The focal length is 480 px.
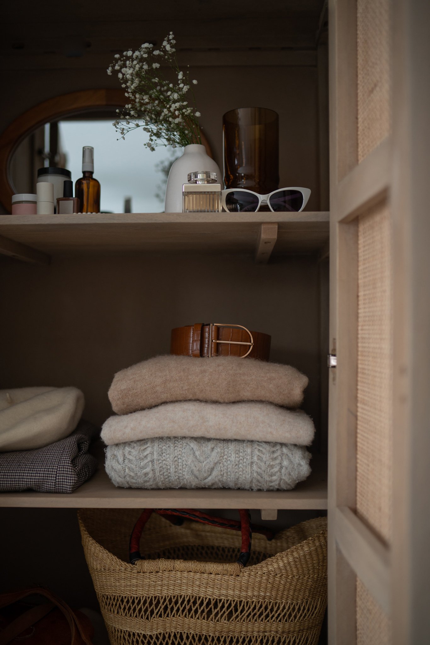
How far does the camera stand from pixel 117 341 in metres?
1.27

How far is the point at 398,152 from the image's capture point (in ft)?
1.42

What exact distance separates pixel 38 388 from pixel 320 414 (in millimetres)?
691

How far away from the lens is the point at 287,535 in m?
1.13

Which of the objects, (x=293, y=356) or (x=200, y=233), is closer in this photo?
(x=200, y=233)

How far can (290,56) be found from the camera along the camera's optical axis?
1229mm

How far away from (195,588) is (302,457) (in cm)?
31

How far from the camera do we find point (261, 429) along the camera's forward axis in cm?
87

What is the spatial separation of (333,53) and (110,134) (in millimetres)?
693

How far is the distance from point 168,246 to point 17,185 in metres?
0.45

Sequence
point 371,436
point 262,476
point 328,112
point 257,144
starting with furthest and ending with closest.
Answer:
point 328,112
point 257,144
point 262,476
point 371,436

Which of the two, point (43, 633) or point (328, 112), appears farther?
point (328, 112)

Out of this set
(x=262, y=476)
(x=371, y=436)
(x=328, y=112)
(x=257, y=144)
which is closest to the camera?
(x=371, y=436)

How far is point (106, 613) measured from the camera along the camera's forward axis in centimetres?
94

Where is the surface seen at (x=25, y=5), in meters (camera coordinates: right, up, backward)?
(-0.45, 0.75, -1.13)

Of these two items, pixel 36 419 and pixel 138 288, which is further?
pixel 138 288

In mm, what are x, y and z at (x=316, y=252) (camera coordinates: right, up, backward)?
(256, 176, -1219)

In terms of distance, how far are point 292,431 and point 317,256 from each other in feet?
1.73

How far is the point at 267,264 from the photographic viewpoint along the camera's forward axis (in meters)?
1.25

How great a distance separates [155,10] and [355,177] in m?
0.86

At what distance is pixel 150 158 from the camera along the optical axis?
49.3 inches

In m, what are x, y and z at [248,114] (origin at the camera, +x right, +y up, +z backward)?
(0.07, 0.45, -1.05)

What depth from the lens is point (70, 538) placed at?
1278 mm
